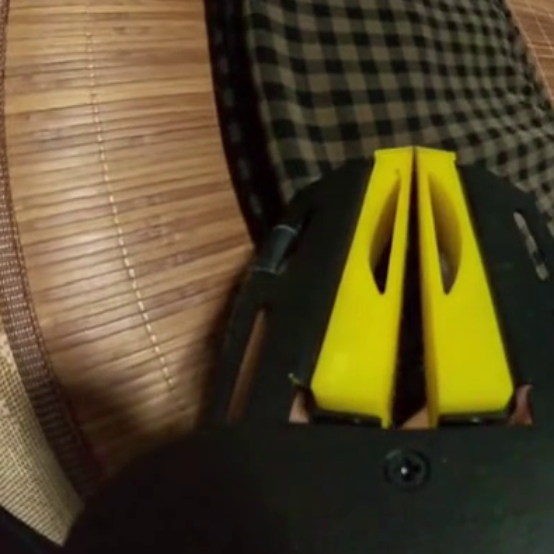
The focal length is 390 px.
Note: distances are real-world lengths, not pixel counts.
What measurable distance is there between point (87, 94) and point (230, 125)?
6.6 cm

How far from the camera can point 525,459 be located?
48 millimetres

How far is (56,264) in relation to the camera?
0.477ft

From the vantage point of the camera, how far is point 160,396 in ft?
0.51

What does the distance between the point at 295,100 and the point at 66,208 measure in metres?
0.11

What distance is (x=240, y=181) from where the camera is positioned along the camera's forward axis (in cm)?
17.8

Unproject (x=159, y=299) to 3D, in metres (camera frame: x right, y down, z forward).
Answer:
(-0.046, 0.010, 0.160)

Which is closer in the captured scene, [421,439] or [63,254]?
[421,439]

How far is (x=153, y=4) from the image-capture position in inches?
6.65

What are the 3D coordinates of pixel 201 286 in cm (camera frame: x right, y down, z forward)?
(-3.1, 0.5, 16.6)

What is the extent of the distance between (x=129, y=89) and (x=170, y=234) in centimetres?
6.7

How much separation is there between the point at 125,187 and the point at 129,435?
0.09 m

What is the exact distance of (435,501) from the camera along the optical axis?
0.05 m

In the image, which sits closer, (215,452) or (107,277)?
(215,452)

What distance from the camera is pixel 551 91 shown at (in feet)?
1.07

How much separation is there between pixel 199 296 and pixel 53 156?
0.08 meters

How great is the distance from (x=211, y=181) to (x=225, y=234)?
0.95 inches

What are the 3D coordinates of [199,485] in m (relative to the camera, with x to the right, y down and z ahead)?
(-0.013, 0.032, 0.060)

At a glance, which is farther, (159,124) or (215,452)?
(159,124)

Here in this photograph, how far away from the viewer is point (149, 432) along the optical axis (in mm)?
150

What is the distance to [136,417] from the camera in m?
0.15
